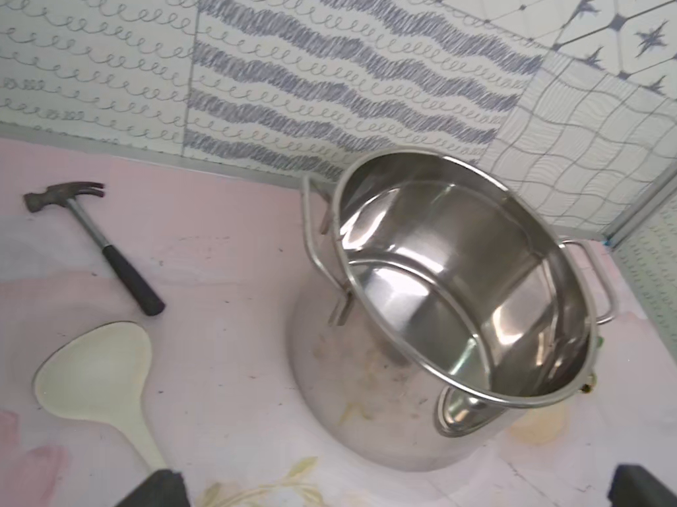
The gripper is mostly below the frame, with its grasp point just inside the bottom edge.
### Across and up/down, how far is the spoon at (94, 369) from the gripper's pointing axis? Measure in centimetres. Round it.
Left 25 centimetres; down 17 centimetres

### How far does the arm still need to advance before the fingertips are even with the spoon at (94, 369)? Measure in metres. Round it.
0.22 metres

